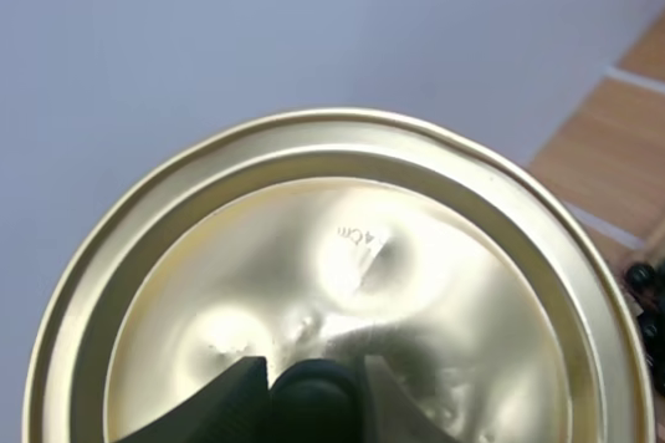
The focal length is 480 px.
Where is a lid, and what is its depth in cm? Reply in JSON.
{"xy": [339, 234], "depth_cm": 14.5}
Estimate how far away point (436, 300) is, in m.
0.141
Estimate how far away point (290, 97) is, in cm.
28.9
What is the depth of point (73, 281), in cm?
14.2
